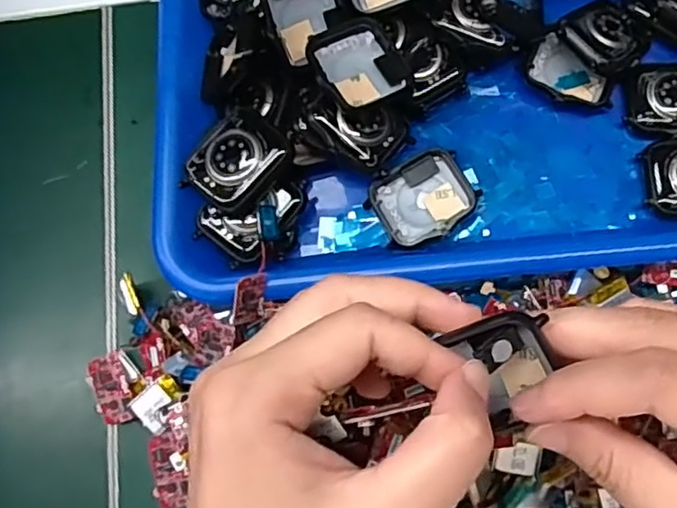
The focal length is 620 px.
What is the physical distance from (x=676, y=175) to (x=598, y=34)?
75 mm

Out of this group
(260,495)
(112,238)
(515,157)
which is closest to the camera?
(260,495)

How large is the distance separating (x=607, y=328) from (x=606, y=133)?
0.441ft

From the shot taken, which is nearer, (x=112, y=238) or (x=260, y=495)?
(x=260, y=495)

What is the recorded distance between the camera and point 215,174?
26.6cm

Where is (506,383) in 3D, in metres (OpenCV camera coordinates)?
(0.055, 0.042, 0.204)

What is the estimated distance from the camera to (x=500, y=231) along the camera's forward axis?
277 millimetres

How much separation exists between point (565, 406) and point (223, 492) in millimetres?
93

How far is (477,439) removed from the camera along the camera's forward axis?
16.6 cm

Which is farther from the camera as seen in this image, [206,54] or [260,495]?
[206,54]

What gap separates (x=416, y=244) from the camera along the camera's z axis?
0.898ft

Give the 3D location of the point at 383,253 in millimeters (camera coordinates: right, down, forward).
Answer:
(21, -1, 279)

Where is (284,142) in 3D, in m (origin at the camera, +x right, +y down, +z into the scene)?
(-0.022, -0.048, 0.268)

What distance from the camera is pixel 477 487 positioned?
0.833 feet

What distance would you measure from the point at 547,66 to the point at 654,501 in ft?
0.640

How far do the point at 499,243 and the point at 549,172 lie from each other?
43mm

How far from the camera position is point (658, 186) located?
0.269 m

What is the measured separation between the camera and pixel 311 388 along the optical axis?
171 millimetres

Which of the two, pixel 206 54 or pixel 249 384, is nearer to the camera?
pixel 249 384

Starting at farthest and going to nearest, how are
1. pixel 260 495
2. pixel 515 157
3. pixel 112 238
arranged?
1. pixel 112 238
2. pixel 515 157
3. pixel 260 495

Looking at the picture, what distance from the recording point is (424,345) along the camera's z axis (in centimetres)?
18.4

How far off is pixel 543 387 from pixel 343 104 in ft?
0.460

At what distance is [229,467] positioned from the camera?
165mm
